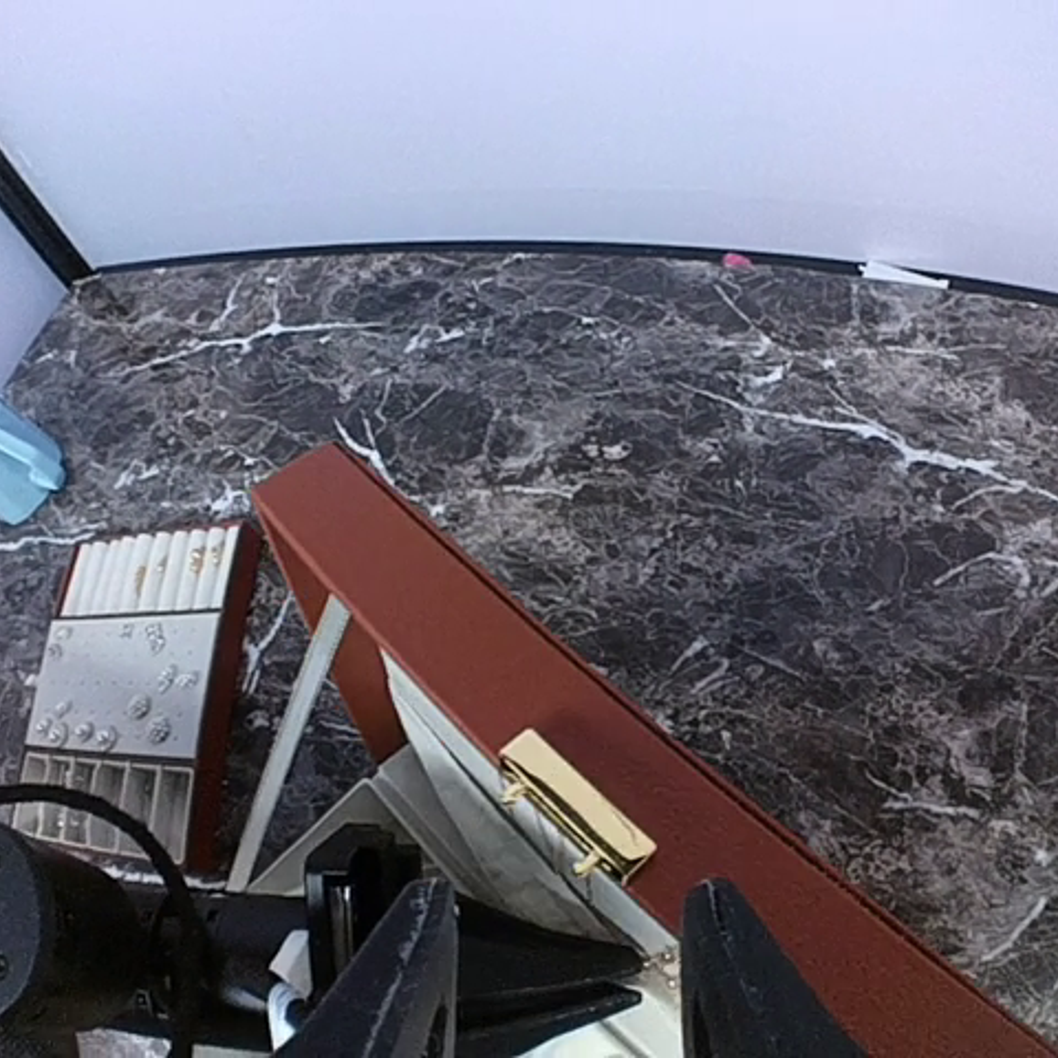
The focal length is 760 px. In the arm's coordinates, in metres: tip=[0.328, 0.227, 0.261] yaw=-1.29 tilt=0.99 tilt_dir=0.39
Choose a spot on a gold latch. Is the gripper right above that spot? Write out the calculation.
Gold latch: at (538, 776)
Where the gripper would land: (664, 927)
Gap right in the picture ≈ -0.011 m
Gap up in the picture ≈ 0.027 m
Picture right, in the arm's axes = (cos(yaw), sin(yaw)) = (cos(-1.29), sin(-1.29)) = (0.277, -0.961)
Picture up, in the arm's axes = (-sin(yaw), cos(yaw)) = (0.961, 0.277)
Move = gap right * picture right + gap up * picture up = -0.011 * (0.277, -0.961) + 0.027 * (0.961, 0.277) = (0.023, 0.018) m
Goal = tip + move = (0.328, 0.227) + (0.023, 0.018) = (0.351, 0.245) m
Length of the move = sqrt(0.023^2 + 0.018^2) = 0.029 m
Lined up (within 0.02 m)? 0.029 >= 0.02, so no
